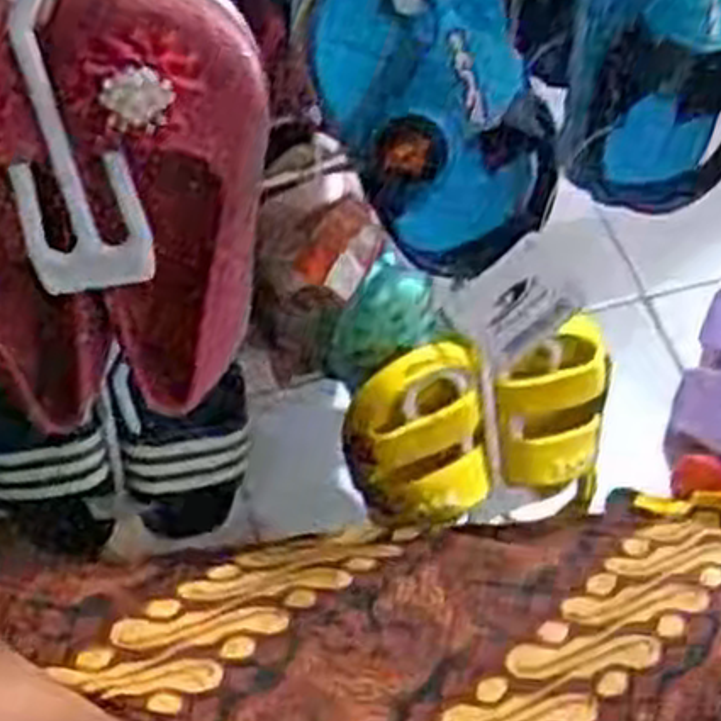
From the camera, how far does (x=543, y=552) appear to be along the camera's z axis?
47.8 centimetres

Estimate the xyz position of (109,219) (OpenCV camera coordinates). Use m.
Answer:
(-0.082, -0.046, 0.432)

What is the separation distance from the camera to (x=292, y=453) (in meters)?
1.155

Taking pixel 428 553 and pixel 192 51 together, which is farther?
pixel 428 553

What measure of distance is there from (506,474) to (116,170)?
353mm

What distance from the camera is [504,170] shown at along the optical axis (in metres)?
0.442

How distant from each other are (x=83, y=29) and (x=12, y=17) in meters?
0.021

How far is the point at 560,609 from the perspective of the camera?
0.458 meters

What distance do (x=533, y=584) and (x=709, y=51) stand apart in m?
0.188

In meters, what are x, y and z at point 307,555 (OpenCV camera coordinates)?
(-0.018, 0.068, 0.461)

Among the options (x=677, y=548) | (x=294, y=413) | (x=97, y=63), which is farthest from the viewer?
(x=294, y=413)

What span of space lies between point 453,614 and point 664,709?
8.2cm

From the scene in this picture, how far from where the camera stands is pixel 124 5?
389mm

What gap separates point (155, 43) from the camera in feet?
1.263

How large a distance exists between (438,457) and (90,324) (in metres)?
0.267

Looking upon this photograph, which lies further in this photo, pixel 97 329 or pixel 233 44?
pixel 97 329

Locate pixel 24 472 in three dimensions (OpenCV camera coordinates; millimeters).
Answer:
(-182, 61, 711)

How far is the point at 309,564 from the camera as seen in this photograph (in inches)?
17.84

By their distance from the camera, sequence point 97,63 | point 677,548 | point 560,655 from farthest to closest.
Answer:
1. point 677,548
2. point 560,655
3. point 97,63

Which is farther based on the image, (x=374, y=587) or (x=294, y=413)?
(x=294, y=413)

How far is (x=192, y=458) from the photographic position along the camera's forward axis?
0.737 metres

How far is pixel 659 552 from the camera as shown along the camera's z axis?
1.606ft
